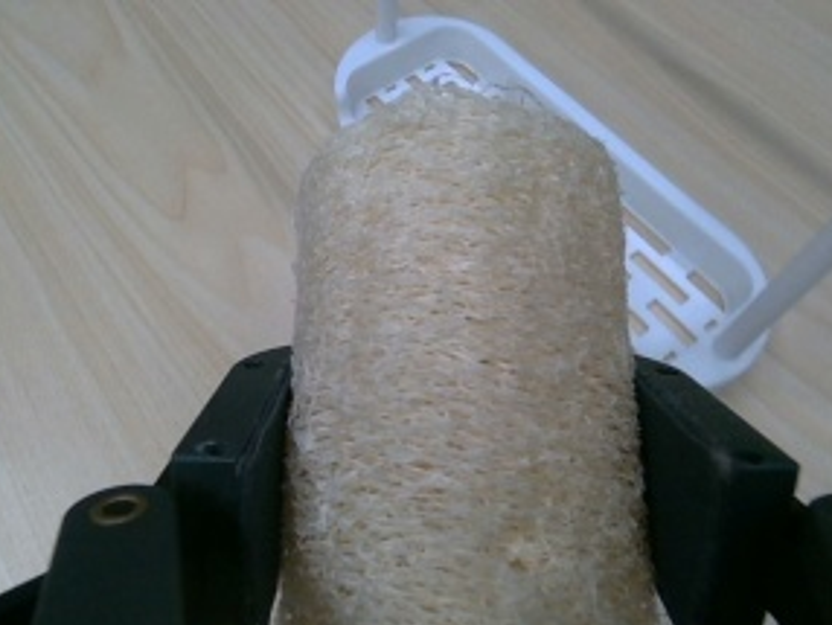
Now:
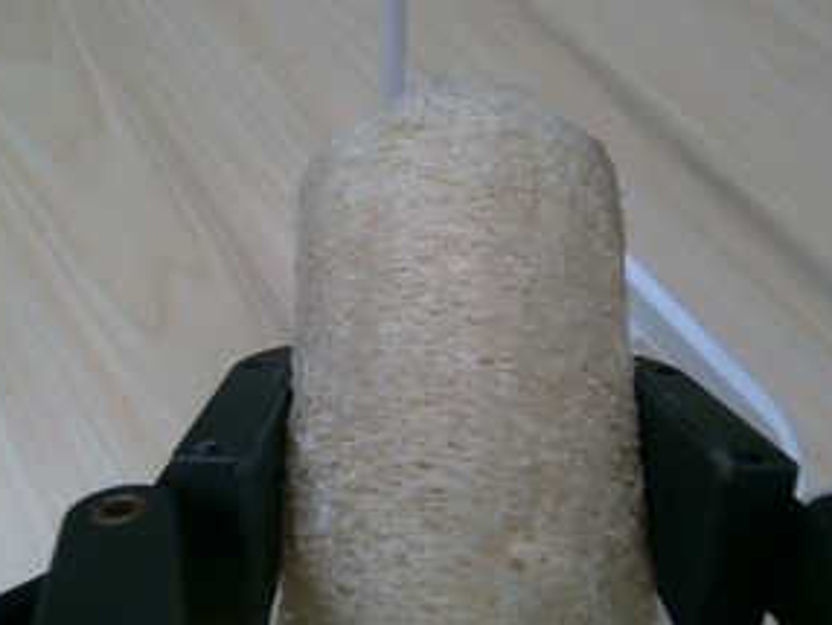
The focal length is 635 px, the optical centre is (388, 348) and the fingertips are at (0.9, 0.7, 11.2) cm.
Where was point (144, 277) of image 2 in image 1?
[167, 174]
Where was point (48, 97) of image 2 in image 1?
[72, 28]
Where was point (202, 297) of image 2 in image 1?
[220, 186]
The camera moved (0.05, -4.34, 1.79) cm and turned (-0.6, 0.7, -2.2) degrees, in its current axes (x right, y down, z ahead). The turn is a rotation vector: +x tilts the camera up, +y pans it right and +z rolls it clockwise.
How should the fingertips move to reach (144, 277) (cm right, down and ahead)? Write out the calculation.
Same point in image 1: (167, 174)
Lens distortion: small
Without the rotation = (167, 174) rotated by (0.6, -0.7, 2.2) degrees = (165, 157)
Disparity in y = 157 - 277 = -120 px
Pixels from centre = 157 - 348 = -191 px
Depth = (focal length * move down - pixels from centre * move ahead) / disparity = (635 * (-4.34) - (-191) * 1.79) / (-120) = (-2755.9 - (-341.89)) / (-120) = -2414.01 / (-120) = 20.1 cm
Right of the camera = (x - centre x) * depth / focal length = (144 - 388) * 20.1 / 635 = -7.7 cm
Down from the camera = (y - centre y) * depth / focal length = (277 - 348) * 20.1 / 635 = -2.2 cm
Offset = (right, down, depth) - fingertips = (-7.7, -2.2, 20.1) - (0.9, 0.7, 11.2) = (-8.6, -2.9, 8.9) cm
Between the fingers? no
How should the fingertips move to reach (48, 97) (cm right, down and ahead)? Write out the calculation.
Same point in image 1: (72, 28)
Lens distortion: small
Without the rotation = (72, 28) rotated by (0.6, -0.7, 2.2) degrees = (73, 5)
Disparity in y = 5 - 97 = -92 px
Pixels from centre = 5 - 348 = -343 px
Depth = (focal length * move down - pixels from centre * move ahead) / disparity = (635 * (-4.34) - (-343) * 1.79) / (-92) = (-2755.9 - (-613.97)) / (-92) = -2141.93 / (-92) = 23.3 cm
Right of the camera: about -12.6 cm
Down from the camera: about -9.4 cm
Offset = (right, down, depth) - fingertips = (-12.6, -9.4, 23.3) - (0.9, 0.7, 11.2) = (-13.5, -10.1, 12.1) cm
Between the fingers? no
